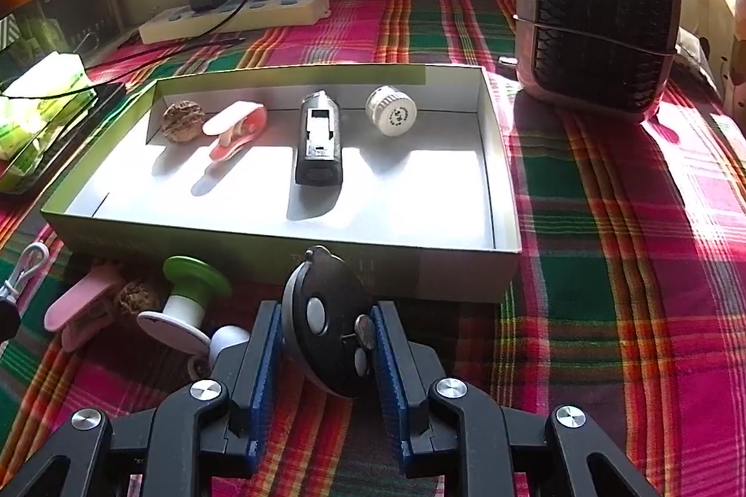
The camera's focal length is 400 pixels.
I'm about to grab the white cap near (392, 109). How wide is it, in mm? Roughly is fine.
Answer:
Approx. 31 mm
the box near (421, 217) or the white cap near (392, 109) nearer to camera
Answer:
The box
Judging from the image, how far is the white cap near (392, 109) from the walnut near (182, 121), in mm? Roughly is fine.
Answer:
Approx. 138 mm
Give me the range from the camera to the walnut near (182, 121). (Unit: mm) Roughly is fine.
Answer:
Approx. 255 mm
